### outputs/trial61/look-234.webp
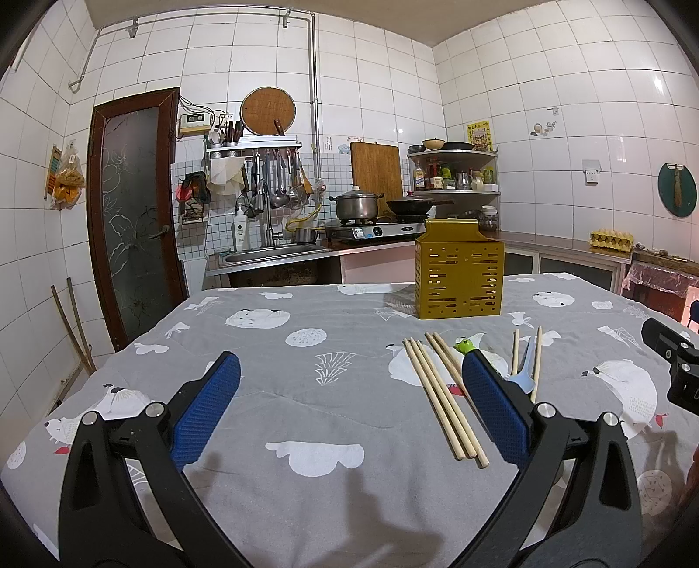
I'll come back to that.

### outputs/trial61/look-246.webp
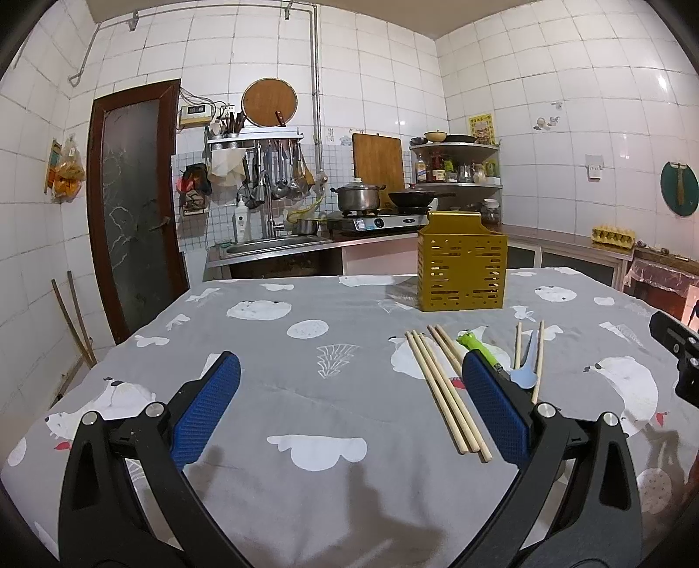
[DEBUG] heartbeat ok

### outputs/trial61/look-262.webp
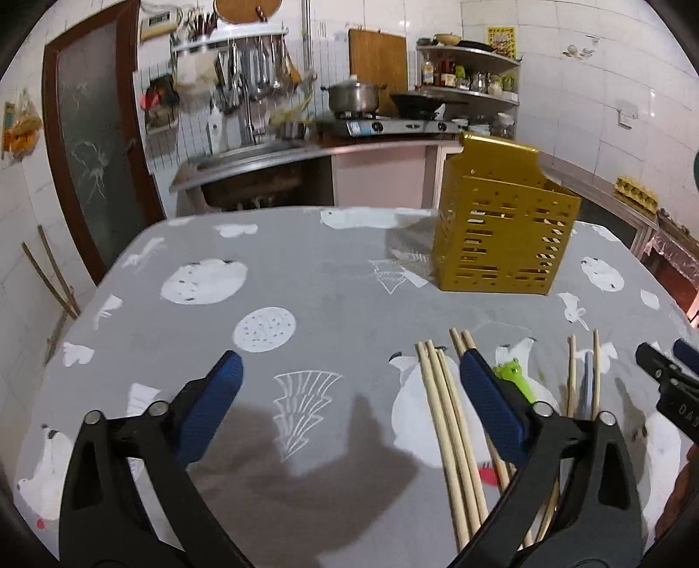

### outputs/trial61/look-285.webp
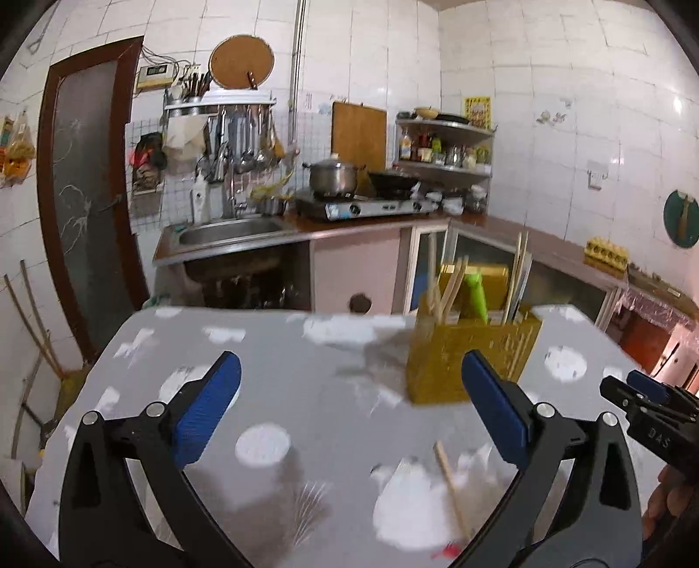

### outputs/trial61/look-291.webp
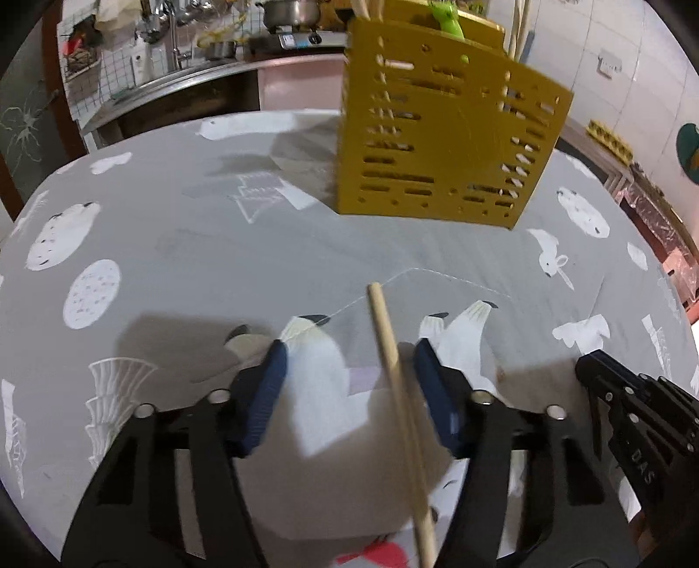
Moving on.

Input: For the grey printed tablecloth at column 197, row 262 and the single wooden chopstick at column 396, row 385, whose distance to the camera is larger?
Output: grey printed tablecloth
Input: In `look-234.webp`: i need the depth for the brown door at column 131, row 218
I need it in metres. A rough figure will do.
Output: 1.2
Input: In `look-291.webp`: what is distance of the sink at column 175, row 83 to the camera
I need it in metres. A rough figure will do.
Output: 0.5
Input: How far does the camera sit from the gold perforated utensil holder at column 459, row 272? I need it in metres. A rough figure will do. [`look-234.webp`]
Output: 0.4
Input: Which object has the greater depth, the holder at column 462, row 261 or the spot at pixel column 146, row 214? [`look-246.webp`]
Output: spot at pixel column 146, row 214
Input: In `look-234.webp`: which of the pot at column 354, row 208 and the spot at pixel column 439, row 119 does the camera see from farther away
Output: spot at pixel column 439, row 119
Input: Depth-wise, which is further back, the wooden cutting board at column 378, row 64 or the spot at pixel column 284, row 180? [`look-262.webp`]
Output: wooden cutting board at column 378, row 64
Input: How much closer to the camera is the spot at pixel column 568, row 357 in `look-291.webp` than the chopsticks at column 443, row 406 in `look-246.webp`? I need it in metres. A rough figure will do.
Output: 0.1
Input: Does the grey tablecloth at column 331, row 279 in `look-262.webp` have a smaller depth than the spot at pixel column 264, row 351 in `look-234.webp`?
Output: yes
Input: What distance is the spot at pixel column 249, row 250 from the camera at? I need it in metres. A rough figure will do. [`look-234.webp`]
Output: 1.5
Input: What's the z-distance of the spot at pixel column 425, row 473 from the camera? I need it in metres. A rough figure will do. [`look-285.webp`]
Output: 0.2
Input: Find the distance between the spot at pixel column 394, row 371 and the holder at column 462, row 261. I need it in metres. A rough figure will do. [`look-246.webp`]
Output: 0.2
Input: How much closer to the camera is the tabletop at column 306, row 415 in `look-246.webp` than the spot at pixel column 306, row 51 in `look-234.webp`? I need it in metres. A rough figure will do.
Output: 1.2
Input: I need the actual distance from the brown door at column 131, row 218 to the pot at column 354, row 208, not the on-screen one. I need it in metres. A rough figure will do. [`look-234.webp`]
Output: 1.4
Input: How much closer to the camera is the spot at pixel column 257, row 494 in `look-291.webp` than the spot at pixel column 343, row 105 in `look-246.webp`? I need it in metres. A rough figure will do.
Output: 1.6
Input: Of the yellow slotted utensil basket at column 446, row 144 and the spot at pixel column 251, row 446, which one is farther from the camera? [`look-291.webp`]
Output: yellow slotted utensil basket at column 446, row 144
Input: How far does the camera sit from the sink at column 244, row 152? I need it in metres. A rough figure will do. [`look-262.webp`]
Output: 1.0
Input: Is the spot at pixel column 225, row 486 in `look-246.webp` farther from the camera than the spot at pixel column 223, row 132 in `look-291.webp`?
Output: no
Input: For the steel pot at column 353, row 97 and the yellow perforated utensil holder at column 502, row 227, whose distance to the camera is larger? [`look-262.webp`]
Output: steel pot
